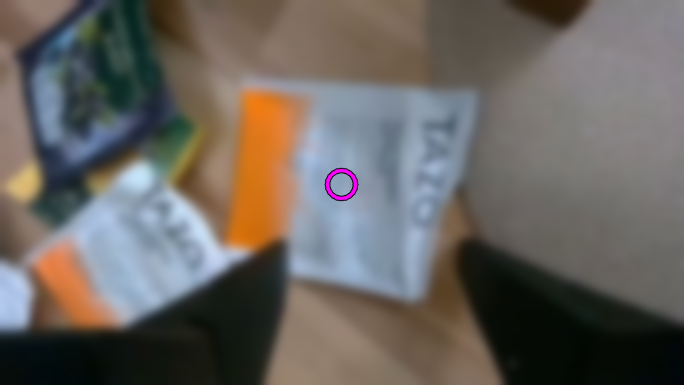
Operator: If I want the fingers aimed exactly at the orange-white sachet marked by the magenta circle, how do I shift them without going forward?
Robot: left 13mm and up 21mm
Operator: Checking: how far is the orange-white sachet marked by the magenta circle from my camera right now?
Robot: 105mm
